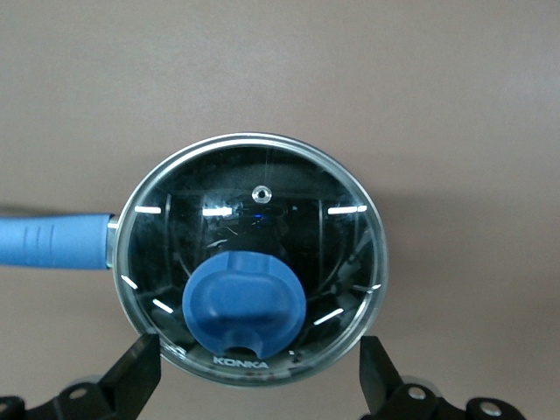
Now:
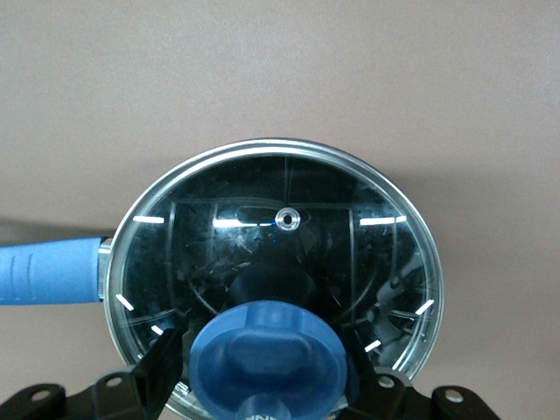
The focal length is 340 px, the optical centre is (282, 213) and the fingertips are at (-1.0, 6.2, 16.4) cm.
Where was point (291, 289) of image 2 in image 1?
[265, 249]
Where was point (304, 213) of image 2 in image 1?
[281, 200]
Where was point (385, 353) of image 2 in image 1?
[345, 317]
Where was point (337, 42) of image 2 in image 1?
[307, 59]
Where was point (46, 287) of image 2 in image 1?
[64, 253]
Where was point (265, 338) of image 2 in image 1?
[244, 280]
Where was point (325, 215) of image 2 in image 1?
[299, 204]
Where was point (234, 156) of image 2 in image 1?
[221, 146]
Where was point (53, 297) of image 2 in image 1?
[69, 261]
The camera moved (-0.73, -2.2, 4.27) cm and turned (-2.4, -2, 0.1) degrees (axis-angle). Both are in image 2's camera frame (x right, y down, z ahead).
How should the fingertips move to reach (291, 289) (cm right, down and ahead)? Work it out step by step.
In image 1: (265, 249)
Lens distortion: small
With the camera's turn undone = (265, 249) rotated by (2.4, 2, -0.1) degrees = (277, 235)
Parallax in y = 235 − 289 = -54 px
Pixels from centre = 235 − 213 = 22 px
Depth = (focal length × move down − pixels from centre × move ahead) / parallax = (340 × (-2.2) − 22 × 4.27) / (-54) = (-748 − 93.94) / (-54) = -841.94 / (-54) = 15.6 cm
Right of the camera = (x − centre x) × depth / focal length = (291 − 282) × 15.6 / 340 = 0.4 cm
Down from the camera = (y − centre y) × depth / focal length = (289 − 213) × 15.6 / 340 = 3.5 cm
Offset = (right, down, depth) − fingertips = (0.4, 3.5, 15.6) − (-1.0, 6.2, 16.4) = (1.4, -2.7, -0.8) cm
Would the fingertips close on that exact spot? no
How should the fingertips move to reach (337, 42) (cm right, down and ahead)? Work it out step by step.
In image 1: (307, 59)
Lens distortion: small
With the camera's turn undone = (307, 59) rotated by (2.4, 2, -0.1) degrees = (319, 41)
Parallax in x = 319 − 337 = -18 px
Pixels from centre = 319 − 282 = 37 px
Depth = (focal length × move right − pixels from centre × move ahead) / parallax = (340 × (-0.73) − 37 × 4.27) / (-18) = (-248.2 − 157.99) / (-18) = -406.19 / (-18) = 22.6 cm
Right of the camera = (x − centre x) × depth / focal length = (337 − 282) × 22.6 / 340 = 3.7 cm
Down from the camera = (y − centre y) × depth / focal length = (42 − 213) × 22.6 / 340 = -11.4 cm
Offset = (right, down, depth) − fingertips = (3.7, -11.4, 22.6) − (-1.0, 6.2, 16.4) = (4.7, -17.6, 6.2) cm
Would the fingertips close on that exact spot? no
